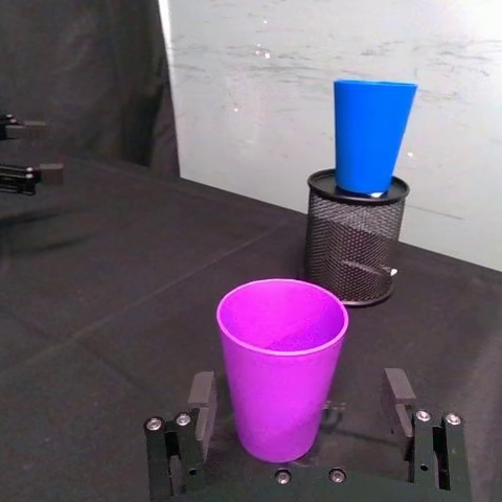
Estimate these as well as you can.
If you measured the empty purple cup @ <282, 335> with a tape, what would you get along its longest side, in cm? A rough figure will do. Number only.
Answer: 9
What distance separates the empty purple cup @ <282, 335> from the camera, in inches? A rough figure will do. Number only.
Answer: 9
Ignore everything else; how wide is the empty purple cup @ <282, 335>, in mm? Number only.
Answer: 52
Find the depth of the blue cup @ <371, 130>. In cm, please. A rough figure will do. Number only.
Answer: 30
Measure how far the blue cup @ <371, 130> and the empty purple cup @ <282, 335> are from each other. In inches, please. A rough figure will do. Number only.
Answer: 7
